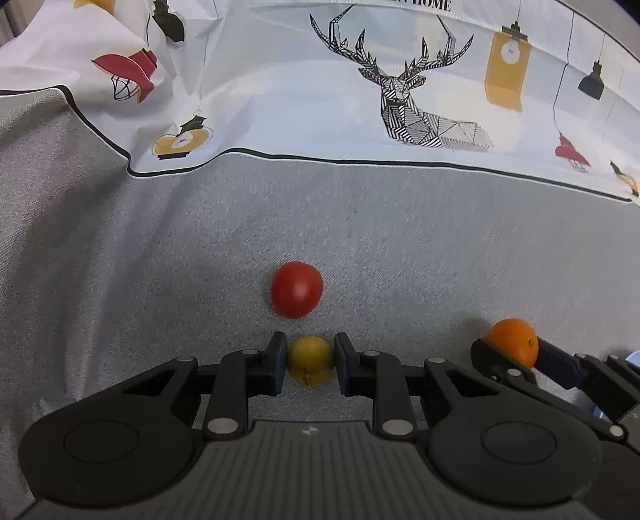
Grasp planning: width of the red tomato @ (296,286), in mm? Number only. 30
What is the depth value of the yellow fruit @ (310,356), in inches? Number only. 5.5
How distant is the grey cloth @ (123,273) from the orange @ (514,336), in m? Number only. 0.275
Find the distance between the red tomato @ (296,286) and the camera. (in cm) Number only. 17.0
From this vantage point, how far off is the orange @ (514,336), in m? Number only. 0.143
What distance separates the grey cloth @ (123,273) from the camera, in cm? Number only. 19.8
